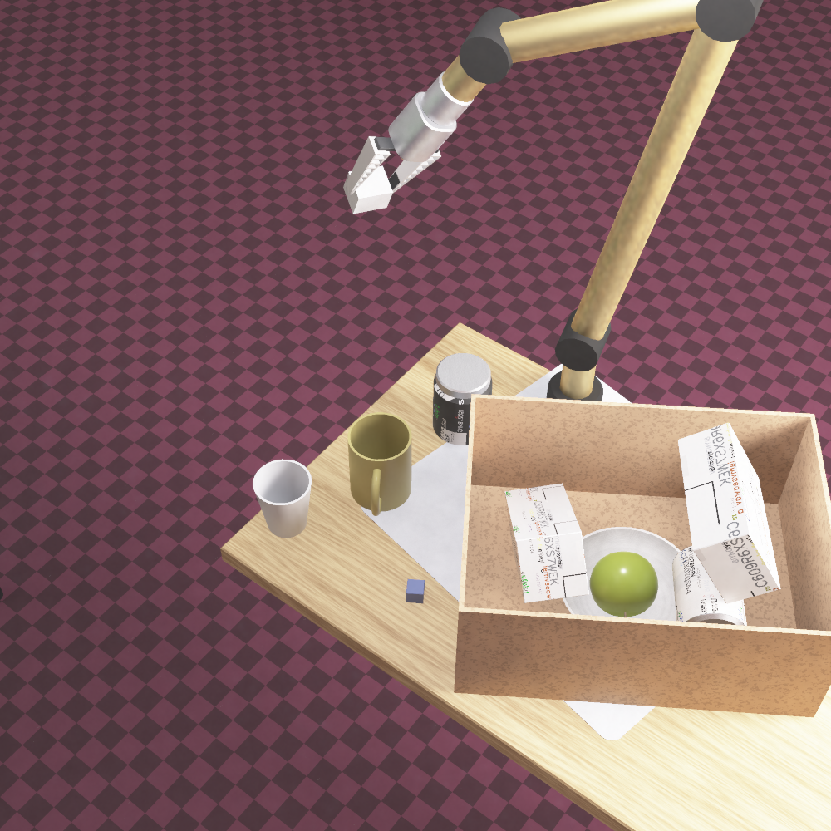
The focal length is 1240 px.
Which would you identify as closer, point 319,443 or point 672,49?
point 319,443

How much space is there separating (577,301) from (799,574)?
153.4 cm

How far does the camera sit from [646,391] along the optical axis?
2720mm

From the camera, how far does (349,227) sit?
10.106 feet

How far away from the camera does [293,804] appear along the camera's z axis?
209.3cm

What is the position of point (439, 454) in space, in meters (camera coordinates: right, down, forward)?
(0.031, 0.052, 1.616)

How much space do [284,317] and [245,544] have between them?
1.402m

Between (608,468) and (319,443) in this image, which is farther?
(319,443)

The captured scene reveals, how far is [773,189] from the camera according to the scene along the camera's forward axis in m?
3.186

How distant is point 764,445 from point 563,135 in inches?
79.34

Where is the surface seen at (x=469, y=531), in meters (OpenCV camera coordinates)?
(0.067, 0.144, 1.532)

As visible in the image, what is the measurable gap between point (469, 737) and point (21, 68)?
2398 mm

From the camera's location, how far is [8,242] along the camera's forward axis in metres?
3.036

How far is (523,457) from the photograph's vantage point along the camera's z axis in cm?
153.1

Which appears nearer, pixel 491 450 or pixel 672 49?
pixel 491 450

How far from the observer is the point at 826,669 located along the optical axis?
129.3 centimetres

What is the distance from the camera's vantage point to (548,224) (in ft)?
10.139
